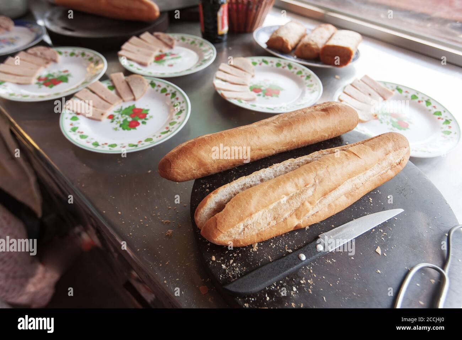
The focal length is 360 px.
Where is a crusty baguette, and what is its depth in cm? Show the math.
Position in the image: (300, 191)
Opposite edges: (202, 228), (409, 149)
Size in pixels = √((409 − 202)² + (228 − 149)²) = 222 px
Physical size ≈ 24.5 cm
Distance = focal length × physical size ÷ size in pixels = 360 × 24.5 ÷ 222 = 39.7 cm
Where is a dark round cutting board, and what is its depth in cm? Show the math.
Position in the image: (342, 266)
Opposite edges: (201, 253), (460, 242)
Size in pixels = √((460 − 201)² + (253 − 242)²) = 259 px
Physical size ≈ 27.5 cm
Distance = focal length × physical size ÷ size in pixels = 360 × 27.5 ÷ 259 = 38.2 cm
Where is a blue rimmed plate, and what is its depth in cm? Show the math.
Position in the image: (132, 121)
Opposite edges: (68, 138), (189, 104)
Size in pixels = √((189 − 68)² + (138 − 104)²) = 126 px
Physical size ≈ 20.1 cm
Distance = focal length × physical size ÷ size in pixels = 360 × 20.1 ÷ 126 = 57.4 cm
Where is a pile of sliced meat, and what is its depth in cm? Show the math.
Position in the image: (105, 97)
Opposite edges: (67, 109), (147, 81)
Size in pixels = √((147 − 67)² + (109 − 81)²) = 85 px
Physical size ≈ 14.4 cm
Distance = focal length × physical size ÷ size in pixels = 360 × 14.4 ÷ 85 = 61.0 cm
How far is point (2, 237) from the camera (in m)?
0.624
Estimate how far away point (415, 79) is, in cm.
71.2
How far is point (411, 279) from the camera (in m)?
0.368
